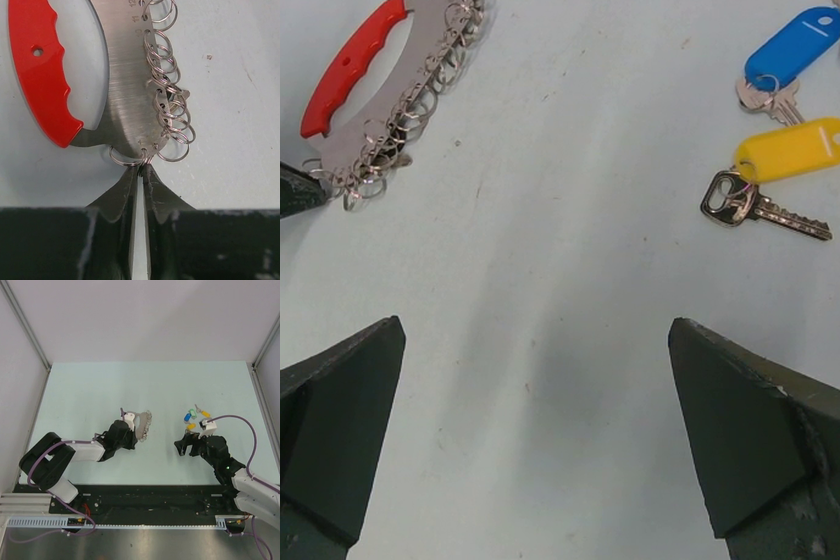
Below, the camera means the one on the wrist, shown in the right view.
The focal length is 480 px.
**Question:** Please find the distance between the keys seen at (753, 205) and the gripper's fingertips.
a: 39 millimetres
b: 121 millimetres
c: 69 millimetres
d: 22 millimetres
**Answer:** b: 121 millimetres

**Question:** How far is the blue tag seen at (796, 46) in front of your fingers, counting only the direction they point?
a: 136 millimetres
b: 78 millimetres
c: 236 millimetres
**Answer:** a: 136 millimetres

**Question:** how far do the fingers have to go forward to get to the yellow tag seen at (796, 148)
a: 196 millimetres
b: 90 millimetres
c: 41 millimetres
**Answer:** b: 90 millimetres

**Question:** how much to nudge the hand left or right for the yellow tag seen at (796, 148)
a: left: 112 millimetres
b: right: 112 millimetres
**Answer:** b: right: 112 millimetres

